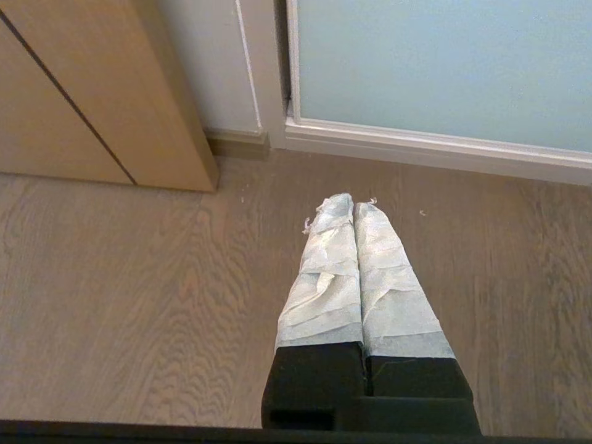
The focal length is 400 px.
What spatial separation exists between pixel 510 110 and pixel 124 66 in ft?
2.045

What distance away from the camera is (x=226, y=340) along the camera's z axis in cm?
71.8

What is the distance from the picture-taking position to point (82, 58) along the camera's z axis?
0.503 metres

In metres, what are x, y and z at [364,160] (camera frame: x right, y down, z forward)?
(0.151, -0.133, 0.874)

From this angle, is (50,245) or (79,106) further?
(50,245)

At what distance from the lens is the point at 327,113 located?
788 millimetres

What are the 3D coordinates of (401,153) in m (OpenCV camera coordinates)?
(0.224, -0.144, 0.842)

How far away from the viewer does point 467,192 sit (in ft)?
2.744

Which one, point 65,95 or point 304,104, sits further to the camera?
point 304,104

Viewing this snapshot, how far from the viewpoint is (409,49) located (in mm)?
610

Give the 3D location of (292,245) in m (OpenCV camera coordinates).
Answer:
(-0.006, 0.046, 0.791)

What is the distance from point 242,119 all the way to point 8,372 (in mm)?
615

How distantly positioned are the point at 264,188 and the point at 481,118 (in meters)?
0.441

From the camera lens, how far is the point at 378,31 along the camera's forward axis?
23.19 inches

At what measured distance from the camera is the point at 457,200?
828mm

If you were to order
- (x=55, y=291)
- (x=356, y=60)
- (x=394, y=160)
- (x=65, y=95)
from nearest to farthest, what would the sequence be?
(x=65, y=95)
(x=356, y=60)
(x=55, y=291)
(x=394, y=160)

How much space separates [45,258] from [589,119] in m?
1.042

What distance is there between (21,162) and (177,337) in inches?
17.76

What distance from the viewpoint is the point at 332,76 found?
27.13 inches

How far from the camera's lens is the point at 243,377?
2.270ft

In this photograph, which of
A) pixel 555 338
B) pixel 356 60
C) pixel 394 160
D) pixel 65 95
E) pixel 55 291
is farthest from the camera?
pixel 394 160

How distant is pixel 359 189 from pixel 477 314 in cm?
33.4

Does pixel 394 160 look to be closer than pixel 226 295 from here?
No
